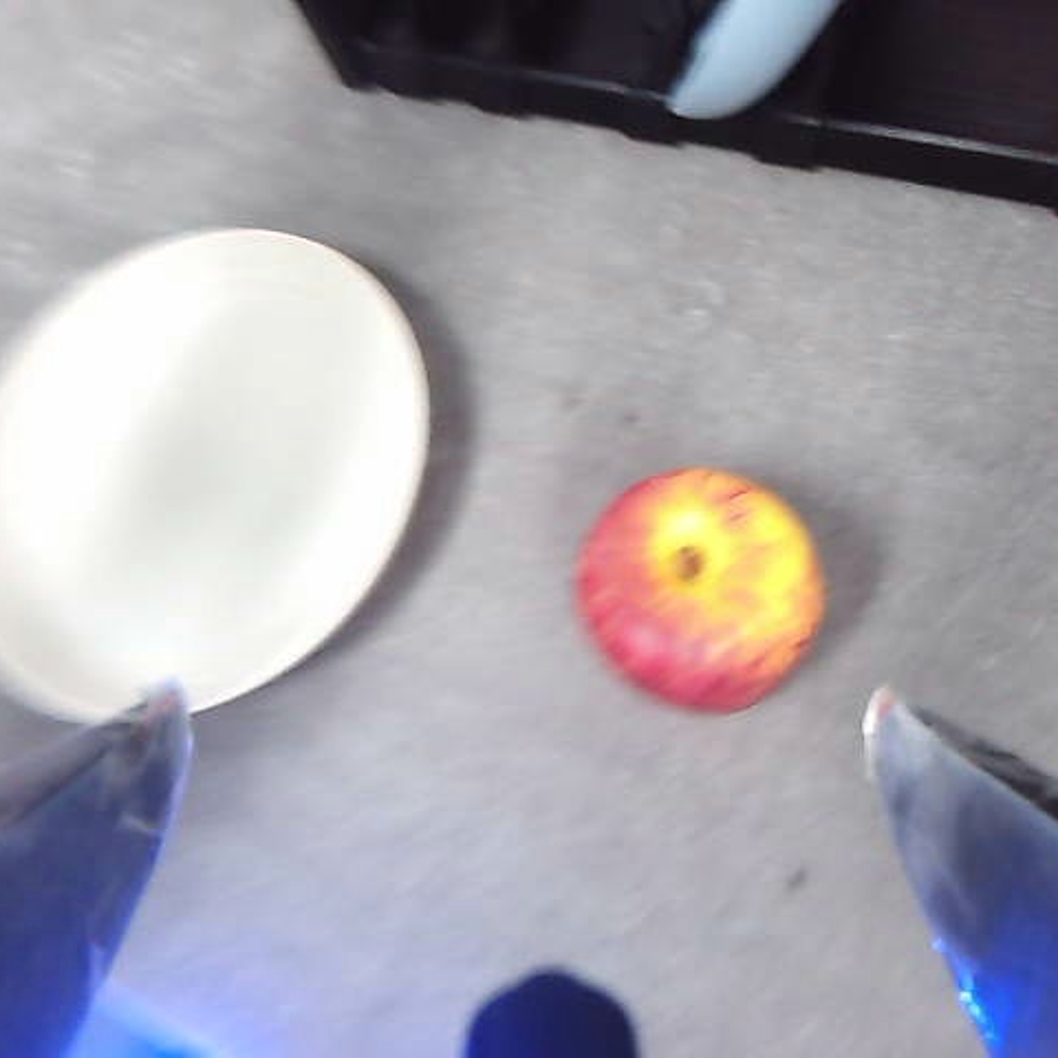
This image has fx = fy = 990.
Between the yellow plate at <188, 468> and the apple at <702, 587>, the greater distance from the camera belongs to the yellow plate.
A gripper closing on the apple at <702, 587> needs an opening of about 7.0cm.
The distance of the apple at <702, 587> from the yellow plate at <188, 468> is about 23.4cm.
